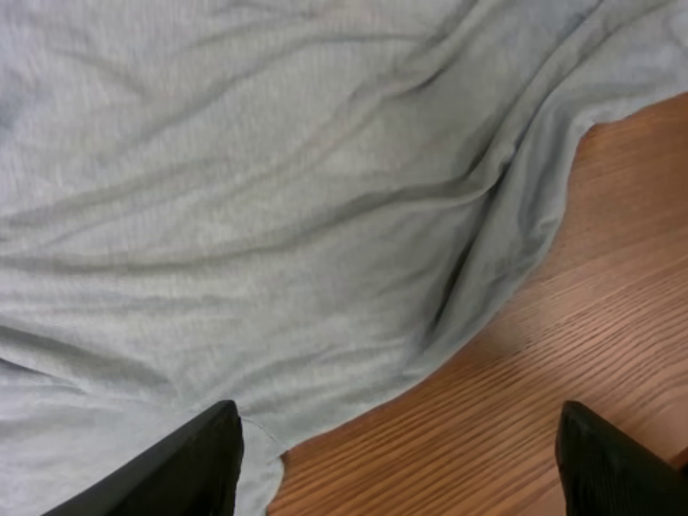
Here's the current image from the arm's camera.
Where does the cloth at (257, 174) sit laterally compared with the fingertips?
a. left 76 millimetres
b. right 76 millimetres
a
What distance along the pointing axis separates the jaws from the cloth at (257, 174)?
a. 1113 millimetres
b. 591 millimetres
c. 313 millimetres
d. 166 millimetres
d
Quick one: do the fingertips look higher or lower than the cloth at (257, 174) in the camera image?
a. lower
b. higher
a
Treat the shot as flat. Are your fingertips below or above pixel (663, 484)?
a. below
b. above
b
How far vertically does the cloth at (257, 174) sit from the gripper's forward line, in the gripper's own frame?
Up 5 millimetres
